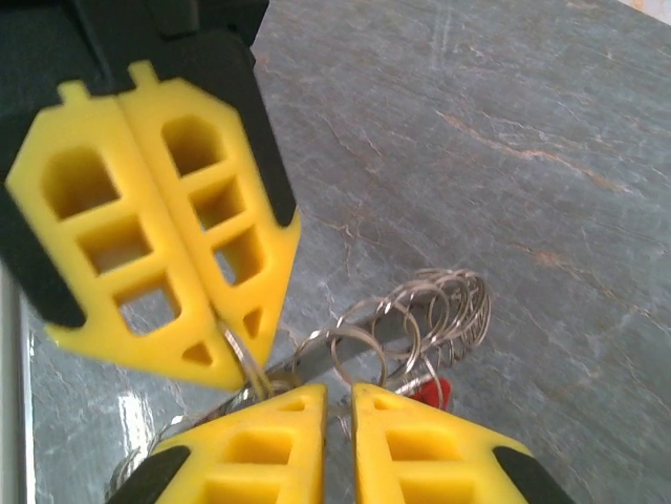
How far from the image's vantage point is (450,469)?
0.192 ft

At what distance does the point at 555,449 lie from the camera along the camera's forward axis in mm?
228

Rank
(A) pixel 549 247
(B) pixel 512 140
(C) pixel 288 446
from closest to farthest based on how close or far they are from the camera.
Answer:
(C) pixel 288 446 < (A) pixel 549 247 < (B) pixel 512 140

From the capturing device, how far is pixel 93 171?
7.1 cm

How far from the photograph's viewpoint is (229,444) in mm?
68

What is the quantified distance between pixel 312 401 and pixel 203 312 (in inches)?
1.08

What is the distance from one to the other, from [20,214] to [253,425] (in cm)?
5.0

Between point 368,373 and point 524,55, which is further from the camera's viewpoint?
point 524,55

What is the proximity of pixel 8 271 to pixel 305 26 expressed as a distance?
535mm

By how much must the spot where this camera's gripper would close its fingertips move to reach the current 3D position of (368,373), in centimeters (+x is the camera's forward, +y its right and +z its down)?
(16.6, 1.8, 4.4)

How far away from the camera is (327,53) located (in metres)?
0.477

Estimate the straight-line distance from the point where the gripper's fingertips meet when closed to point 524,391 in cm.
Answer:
19.7

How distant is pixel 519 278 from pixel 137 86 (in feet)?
0.917

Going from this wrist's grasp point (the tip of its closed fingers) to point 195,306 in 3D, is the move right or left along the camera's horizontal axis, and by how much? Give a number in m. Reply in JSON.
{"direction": "left", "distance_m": 0.028}

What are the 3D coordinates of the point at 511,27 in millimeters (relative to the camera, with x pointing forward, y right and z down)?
(485, 205, -263)

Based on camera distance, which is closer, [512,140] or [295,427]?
[295,427]

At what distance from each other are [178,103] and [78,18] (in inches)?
0.76

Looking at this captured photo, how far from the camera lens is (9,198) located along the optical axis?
61mm

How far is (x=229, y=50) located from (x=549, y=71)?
0.453m

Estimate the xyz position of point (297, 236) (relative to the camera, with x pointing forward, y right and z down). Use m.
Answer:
(0.091, -0.009, -0.003)

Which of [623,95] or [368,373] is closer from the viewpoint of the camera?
[368,373]

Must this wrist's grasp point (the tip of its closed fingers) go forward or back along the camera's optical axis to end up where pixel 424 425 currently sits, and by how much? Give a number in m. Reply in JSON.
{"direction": "back", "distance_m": 0.023}

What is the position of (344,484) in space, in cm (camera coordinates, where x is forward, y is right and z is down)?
(22.5, 0.3, 13.0)

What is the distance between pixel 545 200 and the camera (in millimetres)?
331

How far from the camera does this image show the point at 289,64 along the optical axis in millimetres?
467

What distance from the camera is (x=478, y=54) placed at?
45.6cm

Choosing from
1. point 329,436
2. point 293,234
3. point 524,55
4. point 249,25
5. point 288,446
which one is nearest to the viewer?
point 288,446
